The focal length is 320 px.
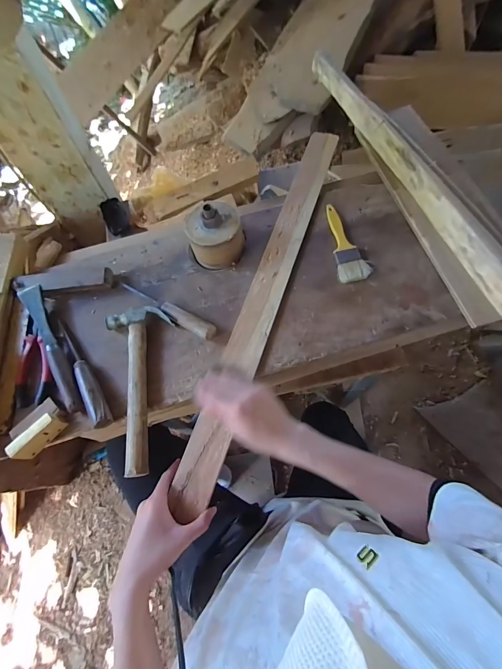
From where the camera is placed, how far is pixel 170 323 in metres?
0.58

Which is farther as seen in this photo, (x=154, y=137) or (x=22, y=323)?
(x=154, y=137)

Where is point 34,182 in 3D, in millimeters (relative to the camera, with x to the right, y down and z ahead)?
(-505, -354, 741)

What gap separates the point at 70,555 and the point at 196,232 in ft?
4.30

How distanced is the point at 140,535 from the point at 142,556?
0.03 m

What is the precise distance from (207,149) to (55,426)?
1.93m

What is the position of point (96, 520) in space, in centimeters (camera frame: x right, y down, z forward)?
(-58.3, 70.1, 119.5)

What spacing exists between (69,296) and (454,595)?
69.8 centimetres

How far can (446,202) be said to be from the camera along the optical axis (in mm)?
558

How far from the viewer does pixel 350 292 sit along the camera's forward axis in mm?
572

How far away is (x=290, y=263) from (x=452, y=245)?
28.6 centimetres

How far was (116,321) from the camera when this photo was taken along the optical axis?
1.881 feet

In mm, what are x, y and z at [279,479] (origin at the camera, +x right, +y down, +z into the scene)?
(100, 516, 1130)

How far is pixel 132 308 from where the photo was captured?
582 mm

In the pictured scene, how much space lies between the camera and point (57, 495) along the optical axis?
1288 millimetres

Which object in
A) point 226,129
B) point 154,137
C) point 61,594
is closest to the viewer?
point 61,594

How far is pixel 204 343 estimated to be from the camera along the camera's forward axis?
0.57 m

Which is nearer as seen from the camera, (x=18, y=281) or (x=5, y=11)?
(x=5, y=11)

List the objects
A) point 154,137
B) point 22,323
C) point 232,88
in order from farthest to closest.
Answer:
point 154,137 → point 232,88 → point 22,323

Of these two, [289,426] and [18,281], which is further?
[18,281]

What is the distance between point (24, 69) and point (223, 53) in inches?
75.23

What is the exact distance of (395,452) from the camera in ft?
3.78

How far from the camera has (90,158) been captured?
0.76 meters
